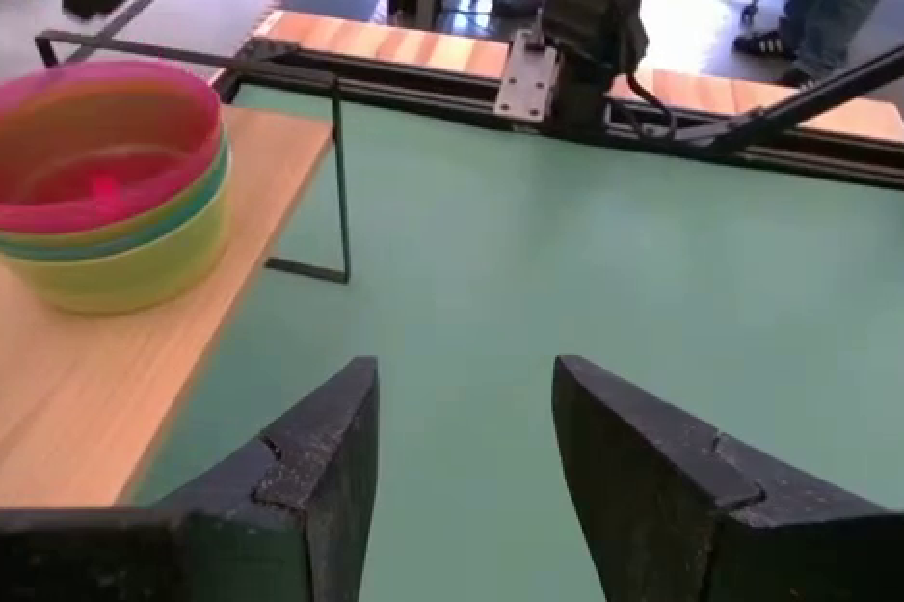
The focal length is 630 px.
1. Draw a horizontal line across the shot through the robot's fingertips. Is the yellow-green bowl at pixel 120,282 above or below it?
above
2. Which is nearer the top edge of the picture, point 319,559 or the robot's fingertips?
the robot's fingertips
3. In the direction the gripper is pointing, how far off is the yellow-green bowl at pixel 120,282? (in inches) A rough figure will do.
6
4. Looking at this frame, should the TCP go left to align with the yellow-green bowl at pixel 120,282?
yes
